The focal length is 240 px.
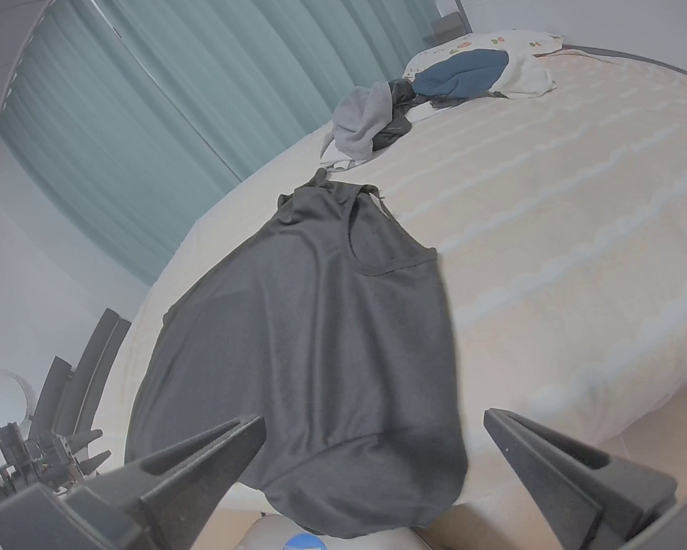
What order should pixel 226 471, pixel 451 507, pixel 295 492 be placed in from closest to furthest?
pixel 226 471 → pixel 451 507 → pixel 295 492

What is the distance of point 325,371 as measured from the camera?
0.619ft

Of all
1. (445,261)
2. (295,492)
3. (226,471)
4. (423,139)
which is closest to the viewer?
(226,471)

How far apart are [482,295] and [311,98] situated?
1.657 metres

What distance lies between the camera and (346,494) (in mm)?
122

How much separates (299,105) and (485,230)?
1606 mm

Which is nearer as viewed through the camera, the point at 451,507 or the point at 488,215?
the point at 451,507

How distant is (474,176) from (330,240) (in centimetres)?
19.6

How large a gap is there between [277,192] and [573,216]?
66.1 cm

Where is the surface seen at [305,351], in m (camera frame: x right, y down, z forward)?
(-0.035, 0.070, 0.215)

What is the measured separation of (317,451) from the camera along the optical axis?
0.146 metres

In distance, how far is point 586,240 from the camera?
133 mm

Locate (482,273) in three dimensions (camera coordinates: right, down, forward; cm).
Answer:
(10.9, -0.2, 17.2)

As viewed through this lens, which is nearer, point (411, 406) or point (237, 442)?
point (237, 442)

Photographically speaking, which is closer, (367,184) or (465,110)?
(367,184)

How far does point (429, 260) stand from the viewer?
20.6 cm

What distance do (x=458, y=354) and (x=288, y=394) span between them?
0.472 ft

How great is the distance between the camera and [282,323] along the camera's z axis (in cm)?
26.2

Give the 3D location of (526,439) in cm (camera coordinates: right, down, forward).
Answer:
(5.8, 5.2, 5.3)

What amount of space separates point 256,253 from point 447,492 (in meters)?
0.428

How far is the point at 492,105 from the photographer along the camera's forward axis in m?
0.366

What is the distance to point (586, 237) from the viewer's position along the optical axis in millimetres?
134

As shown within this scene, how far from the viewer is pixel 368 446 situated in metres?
0.133
